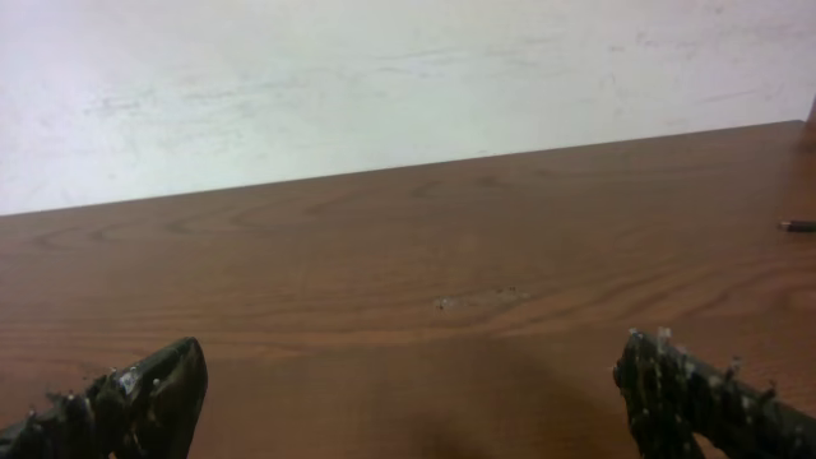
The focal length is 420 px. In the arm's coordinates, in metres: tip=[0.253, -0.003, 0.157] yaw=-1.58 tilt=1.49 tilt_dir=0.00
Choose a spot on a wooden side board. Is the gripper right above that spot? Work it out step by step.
Wooden side board: at (409, 301)
Where the gripper would land: below the picture
Error right in the picture ≈ -0.021 m
Error up in the picture ≈ 0.216 m
Picture right, in the arm's axes = (cos(yaw), sin(yaw)) = (cos(-1.58), sin(-1.58)) = (-0.009, -1.000)
Picture up, in the arm's axes = (-sin(yaw), cos(yaw)) = (1.000, -0.009)
Move = error right * picture right + error up * picture up = -0.021 * (-0.009, -1.000) + 0.216 * (1.000, -0.009) = (0.216, 0.019) m
Goal = tip + move = (0.253, -0.003) + (0.216, 0.019) = (0.469, 0.016) m
Length of the move = sqrt(0.216^2 + 0.019^2) = 0.217 m
Lined up (within 0.02 m)? 0.217 >= 0.02, so no
